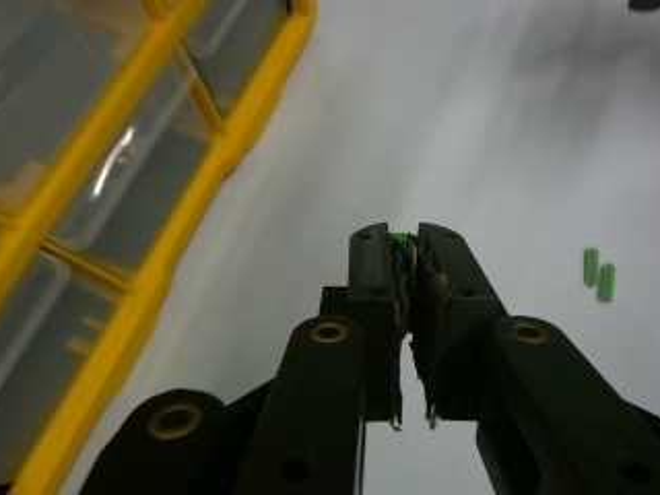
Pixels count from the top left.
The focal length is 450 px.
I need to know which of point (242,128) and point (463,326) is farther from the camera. point (242,128)
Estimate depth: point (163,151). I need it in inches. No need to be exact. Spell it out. eleven inches
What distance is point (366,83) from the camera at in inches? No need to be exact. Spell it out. fourteen inches
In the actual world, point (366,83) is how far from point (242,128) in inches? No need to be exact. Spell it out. four inches
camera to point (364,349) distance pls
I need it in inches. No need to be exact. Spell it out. three inches
